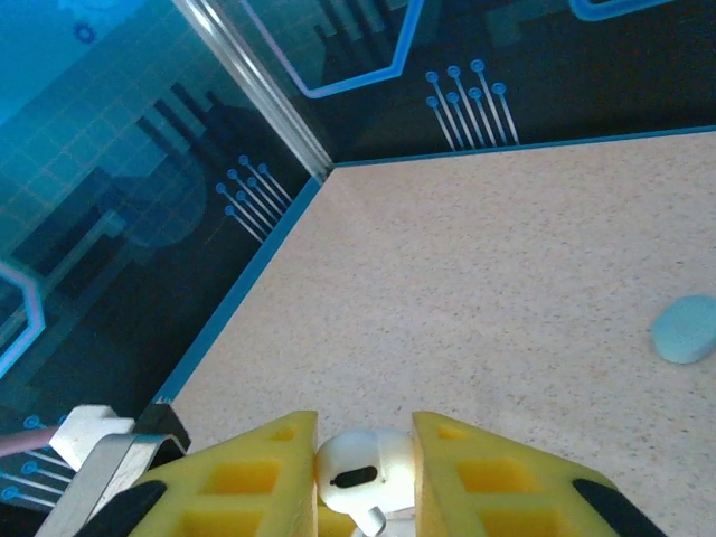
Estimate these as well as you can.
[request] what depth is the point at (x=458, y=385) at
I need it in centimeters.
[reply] It's 45.1 cm away.
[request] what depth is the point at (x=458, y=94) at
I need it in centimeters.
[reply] It's 64.1 cm away.
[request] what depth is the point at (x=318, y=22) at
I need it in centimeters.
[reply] It's 66.0 cm away.
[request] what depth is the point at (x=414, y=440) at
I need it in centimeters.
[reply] It's 8.3 cm away.
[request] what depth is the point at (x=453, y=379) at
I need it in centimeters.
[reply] It's 45.8 cm away.
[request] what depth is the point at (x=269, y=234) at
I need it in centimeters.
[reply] It's 89.0 cm away.
